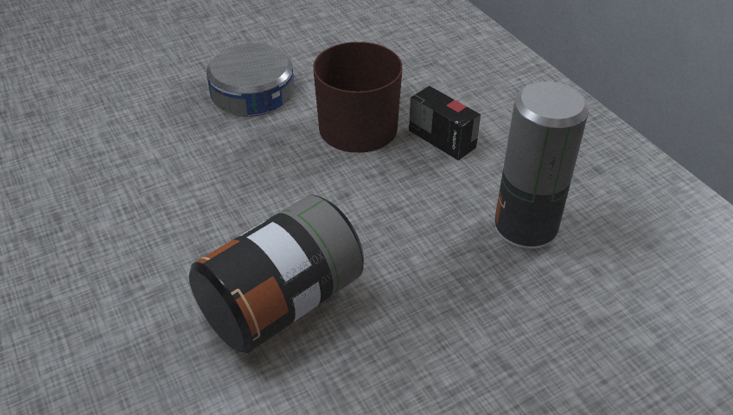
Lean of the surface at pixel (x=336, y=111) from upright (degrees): 2
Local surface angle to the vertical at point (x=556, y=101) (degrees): 90
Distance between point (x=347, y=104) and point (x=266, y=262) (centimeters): 20.6
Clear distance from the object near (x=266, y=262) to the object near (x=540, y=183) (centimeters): 12.5
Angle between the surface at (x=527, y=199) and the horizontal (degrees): 90
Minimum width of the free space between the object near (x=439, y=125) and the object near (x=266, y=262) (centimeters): 16.7
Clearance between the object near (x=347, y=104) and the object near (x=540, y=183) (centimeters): 13.0
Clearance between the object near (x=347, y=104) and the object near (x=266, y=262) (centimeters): 12.0
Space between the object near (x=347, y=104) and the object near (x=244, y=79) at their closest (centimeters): 4.0
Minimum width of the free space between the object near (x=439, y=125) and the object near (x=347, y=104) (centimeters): 1.0
